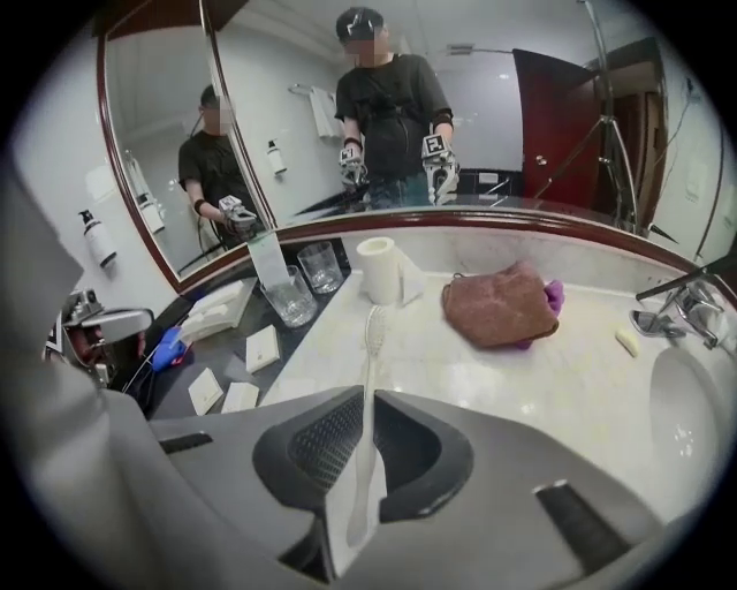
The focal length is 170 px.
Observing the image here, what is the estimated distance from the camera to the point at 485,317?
8.40 inches

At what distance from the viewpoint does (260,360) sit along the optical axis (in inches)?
10.17

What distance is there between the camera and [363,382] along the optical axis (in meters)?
0.21

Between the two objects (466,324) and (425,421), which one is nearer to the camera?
(425,421)

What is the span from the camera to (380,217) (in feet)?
1.04

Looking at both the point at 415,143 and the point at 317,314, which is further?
the point at 415,143

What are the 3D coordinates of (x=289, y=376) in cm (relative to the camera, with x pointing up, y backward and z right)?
(-11.9, -24.0, -12.4)

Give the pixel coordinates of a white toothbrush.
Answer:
(369,413)

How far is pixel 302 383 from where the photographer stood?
227 mm

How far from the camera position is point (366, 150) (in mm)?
671

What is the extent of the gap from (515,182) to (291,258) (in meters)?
2.59

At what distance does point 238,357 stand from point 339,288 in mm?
257

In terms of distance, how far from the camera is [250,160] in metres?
0.55

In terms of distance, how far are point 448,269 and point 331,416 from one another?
1.108 ft

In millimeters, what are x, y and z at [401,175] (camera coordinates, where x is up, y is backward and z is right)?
(592, -726, 148)

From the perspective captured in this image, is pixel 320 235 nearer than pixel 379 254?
No

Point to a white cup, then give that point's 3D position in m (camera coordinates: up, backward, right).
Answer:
[377, 269], at (0.047, -0.272, 0.011)

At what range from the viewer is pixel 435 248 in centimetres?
31.5

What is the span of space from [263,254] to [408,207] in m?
0.37
